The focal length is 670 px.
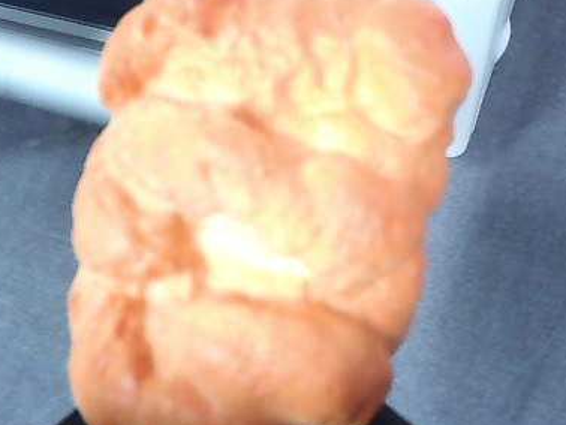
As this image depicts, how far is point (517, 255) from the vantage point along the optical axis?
31.7 centimetres

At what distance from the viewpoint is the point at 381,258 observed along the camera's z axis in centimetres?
8.4

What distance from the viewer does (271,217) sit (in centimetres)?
8.3

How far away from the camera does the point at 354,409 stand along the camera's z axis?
0.084m

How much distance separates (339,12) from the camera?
0.093 m

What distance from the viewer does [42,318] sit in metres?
0.332

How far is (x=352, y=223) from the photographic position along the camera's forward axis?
83 mm

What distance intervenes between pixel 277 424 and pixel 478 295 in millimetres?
247

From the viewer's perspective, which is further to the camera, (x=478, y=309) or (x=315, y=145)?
(x=478, y=309)

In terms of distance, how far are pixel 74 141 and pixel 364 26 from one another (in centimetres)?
30.8

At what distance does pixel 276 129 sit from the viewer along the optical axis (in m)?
0.089

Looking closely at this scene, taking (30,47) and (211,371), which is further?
(30,47)

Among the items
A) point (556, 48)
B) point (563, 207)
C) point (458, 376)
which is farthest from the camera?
point (556, 48)

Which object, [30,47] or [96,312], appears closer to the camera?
[96,312]

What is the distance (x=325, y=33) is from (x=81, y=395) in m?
0.057

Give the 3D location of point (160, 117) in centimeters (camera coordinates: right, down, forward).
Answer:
(-1.6, -1.2, 8.8)

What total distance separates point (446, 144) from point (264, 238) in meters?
0.030

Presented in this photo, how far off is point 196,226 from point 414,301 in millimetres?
30

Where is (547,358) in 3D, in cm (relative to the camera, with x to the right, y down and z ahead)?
(11.2, 6.2, 29.7)

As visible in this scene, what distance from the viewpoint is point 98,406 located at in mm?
82

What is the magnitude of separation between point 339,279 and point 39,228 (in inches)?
11.88

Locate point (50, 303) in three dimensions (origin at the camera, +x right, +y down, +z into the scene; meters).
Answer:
(-0.118, 0.046, 0.335)

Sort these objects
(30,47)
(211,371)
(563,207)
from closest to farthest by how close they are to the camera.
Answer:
1. (211,371)
2. (30,47)
3. (563,207)
